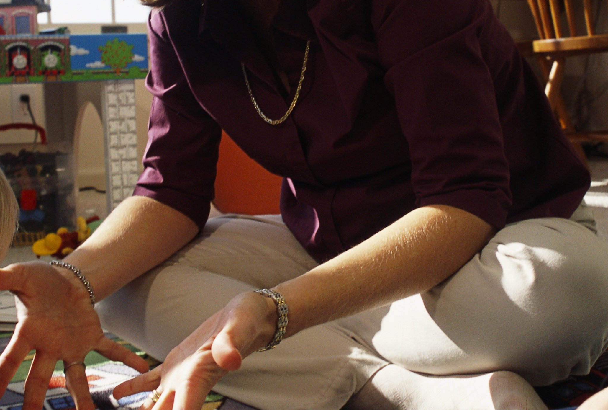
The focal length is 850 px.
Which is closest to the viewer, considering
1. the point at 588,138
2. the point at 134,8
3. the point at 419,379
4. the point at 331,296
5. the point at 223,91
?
the point at 331,296

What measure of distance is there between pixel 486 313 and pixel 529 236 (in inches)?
4.0

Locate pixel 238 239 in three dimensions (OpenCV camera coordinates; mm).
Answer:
(-92, 47, 1189)

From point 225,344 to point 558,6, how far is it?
2.51 meters

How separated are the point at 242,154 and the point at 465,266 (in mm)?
1135

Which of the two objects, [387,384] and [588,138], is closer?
[387,384]

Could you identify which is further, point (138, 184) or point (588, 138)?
point (588, 138)

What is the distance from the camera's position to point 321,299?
2.57 ft

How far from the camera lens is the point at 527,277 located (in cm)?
86

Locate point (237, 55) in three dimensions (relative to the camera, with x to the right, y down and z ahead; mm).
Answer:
(-88, -195, 1094)

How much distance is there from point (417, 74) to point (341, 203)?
0.24 m

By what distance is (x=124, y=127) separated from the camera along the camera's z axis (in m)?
2.16

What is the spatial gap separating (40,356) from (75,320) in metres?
0.07

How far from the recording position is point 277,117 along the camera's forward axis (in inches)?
42.8

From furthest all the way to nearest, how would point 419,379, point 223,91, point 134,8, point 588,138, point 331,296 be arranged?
point 134,8
point 588,138
point 223,91
point 419,379
point 331,296

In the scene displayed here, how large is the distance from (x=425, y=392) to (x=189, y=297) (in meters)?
0.33

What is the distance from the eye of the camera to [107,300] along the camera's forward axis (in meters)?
1.16

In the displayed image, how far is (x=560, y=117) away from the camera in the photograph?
2.88 meters

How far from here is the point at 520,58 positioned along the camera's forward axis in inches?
42.7

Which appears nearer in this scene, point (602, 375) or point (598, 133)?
point (602, 375)

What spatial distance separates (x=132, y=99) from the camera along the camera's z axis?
7.16 feet

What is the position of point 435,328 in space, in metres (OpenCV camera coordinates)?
(0.14, 0.13, 0.92)

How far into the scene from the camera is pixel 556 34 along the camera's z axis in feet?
7.96
